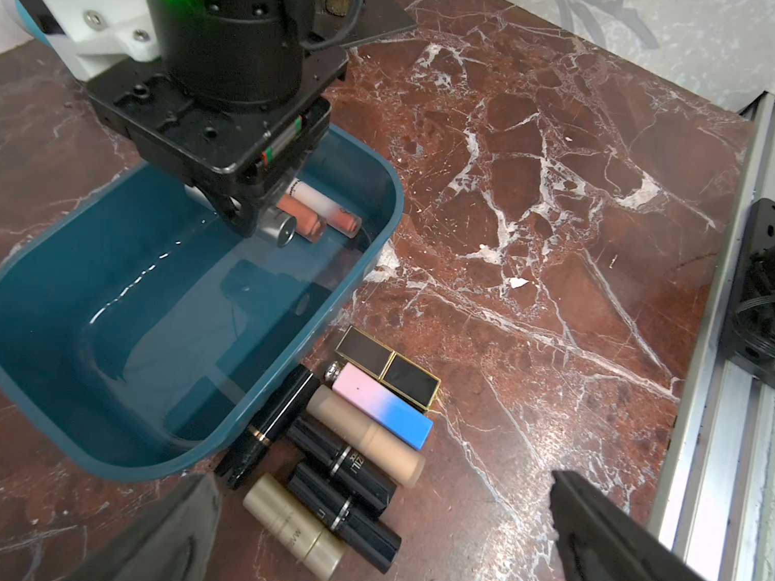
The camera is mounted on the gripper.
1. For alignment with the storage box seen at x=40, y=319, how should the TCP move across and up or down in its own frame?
left by 21.6 centimetres / down by 2.3 centimetres
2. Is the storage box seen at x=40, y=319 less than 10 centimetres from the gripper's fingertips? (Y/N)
N
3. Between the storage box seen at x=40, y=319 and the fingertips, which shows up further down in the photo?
the fingertips
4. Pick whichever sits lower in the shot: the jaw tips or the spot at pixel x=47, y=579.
the spot at pixel x=47, y=579
